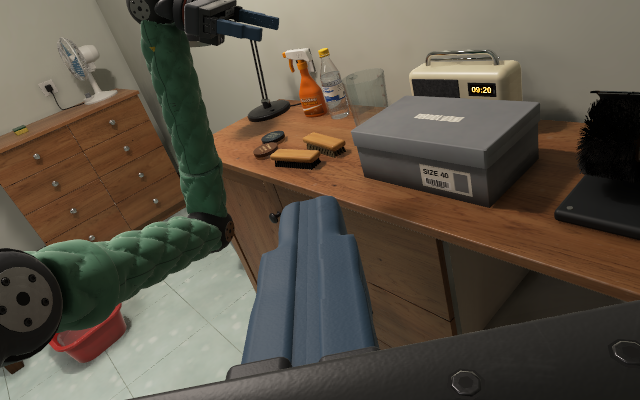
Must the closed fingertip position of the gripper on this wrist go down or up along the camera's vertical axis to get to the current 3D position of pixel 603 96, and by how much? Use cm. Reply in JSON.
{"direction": "up", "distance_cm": 17.3}

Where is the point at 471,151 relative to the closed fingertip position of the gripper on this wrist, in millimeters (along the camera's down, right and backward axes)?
(-91, 259, -569)

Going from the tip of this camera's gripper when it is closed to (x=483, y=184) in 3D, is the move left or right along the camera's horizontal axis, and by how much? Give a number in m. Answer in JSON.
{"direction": "right", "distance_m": 0.288}

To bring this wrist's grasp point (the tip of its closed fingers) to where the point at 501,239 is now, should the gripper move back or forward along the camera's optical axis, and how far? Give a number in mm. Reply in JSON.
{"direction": "forward", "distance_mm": 535}

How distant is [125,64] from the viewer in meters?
2.960

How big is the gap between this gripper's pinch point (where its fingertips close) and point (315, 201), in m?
0.011

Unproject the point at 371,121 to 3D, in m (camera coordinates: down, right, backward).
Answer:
(-0.175, 0.115, -0.946)

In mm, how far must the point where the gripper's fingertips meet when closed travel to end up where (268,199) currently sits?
1125

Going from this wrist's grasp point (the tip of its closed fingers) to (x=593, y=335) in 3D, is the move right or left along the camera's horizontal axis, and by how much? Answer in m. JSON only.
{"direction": "right", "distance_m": 0.039}

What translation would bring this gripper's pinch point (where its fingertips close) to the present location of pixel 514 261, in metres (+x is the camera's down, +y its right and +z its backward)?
(0.087, 0.303, -0.506)

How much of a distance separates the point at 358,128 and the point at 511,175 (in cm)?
32.6

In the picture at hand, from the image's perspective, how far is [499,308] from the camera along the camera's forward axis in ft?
3.362

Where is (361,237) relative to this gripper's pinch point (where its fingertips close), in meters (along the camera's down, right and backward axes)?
(0.078, 0.097, -0.825)

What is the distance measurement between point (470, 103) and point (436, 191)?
20.4 cm

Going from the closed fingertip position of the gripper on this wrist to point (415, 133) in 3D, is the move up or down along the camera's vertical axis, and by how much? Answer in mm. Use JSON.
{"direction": "up", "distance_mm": 138}

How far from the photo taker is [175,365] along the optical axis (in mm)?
1760

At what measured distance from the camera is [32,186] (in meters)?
2.368

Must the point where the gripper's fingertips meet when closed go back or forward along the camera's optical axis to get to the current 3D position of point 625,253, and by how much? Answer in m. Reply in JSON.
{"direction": "forward", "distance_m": 0.443}

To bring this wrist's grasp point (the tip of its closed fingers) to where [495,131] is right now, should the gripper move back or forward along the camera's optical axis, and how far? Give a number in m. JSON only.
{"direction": "forward", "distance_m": 0.595}

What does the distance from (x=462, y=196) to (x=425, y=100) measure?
277 mm
